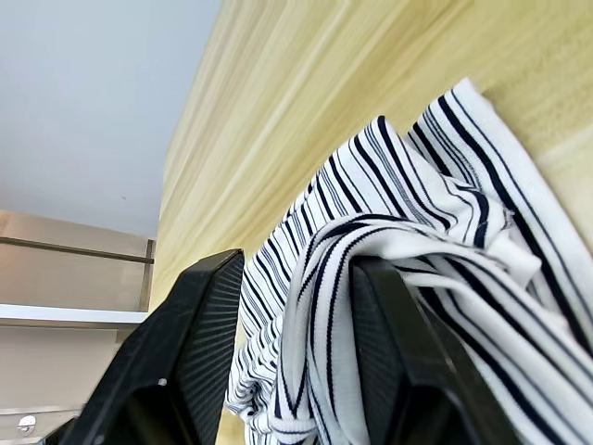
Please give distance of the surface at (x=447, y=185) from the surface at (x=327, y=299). roughly 75 mm
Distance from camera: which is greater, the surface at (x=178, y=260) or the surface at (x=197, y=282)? the surface at (x=178, y=260)
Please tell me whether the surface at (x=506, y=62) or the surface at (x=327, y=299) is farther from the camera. the surface at (x=506, y=62)
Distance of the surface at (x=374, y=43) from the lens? roughly 206 mm
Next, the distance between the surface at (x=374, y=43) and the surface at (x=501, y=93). roughly 115 mm
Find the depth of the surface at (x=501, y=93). roughly 128 mm
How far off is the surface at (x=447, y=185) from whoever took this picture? roughly 117 mm
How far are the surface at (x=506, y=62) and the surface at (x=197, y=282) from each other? roughly 163 mm
